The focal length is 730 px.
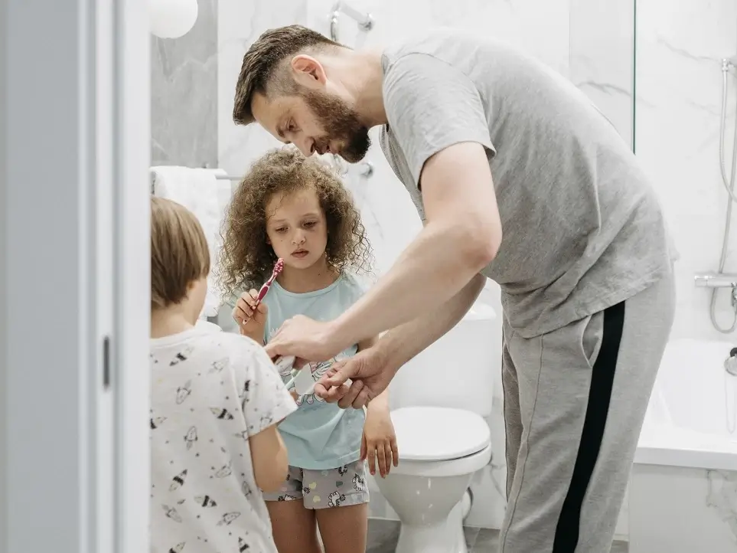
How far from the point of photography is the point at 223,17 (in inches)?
58.9

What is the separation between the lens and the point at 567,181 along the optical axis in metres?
1.01

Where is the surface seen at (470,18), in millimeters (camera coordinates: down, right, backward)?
(-763, 302, -2154)

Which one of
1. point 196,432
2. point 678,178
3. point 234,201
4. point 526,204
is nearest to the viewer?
point 196,432

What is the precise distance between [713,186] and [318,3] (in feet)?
4.46

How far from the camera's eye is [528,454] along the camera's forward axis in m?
1.08

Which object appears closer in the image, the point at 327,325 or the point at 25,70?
the point at 25,70

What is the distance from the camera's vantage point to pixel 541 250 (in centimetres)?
105

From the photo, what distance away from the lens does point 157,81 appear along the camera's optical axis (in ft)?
3.78

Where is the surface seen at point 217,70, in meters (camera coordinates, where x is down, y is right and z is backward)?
(-0.41, -0.30, -1.44)

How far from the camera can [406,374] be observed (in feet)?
6.90

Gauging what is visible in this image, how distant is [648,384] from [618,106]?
0.98 m

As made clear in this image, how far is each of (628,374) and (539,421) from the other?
14 centimetres

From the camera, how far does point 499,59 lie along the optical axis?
97 cm

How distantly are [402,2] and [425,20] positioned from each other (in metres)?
0.08

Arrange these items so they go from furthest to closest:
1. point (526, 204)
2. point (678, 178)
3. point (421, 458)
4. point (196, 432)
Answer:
point (678, 178), point (421, 458), point (526, 204), point (196, 432)

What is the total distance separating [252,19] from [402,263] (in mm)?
932

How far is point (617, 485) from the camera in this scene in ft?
3.38

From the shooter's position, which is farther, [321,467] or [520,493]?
[321,467]

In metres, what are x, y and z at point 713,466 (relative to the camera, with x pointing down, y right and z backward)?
(0.43, 0.78, -1.64)

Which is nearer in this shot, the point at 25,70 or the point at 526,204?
the point at 25,70

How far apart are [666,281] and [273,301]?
620 millimetres

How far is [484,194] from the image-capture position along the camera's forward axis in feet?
2.62
